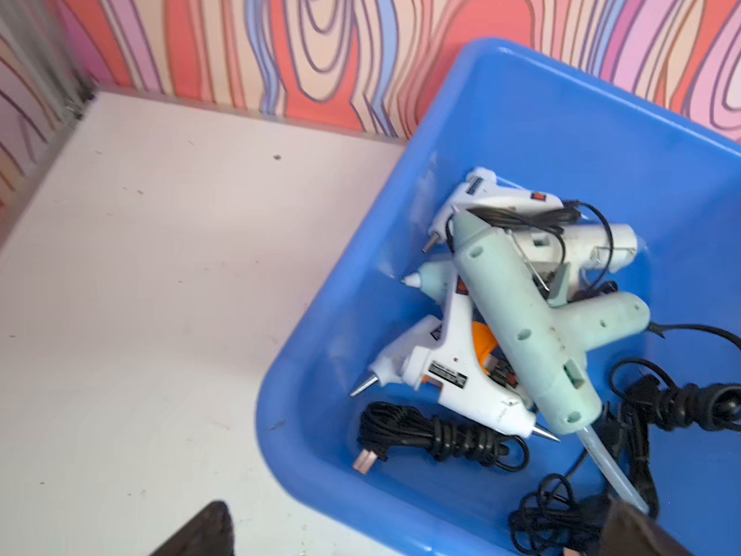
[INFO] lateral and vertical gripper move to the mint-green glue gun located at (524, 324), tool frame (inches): right: 2.9 / down: 1.6
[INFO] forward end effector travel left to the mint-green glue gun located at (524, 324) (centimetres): 16.5
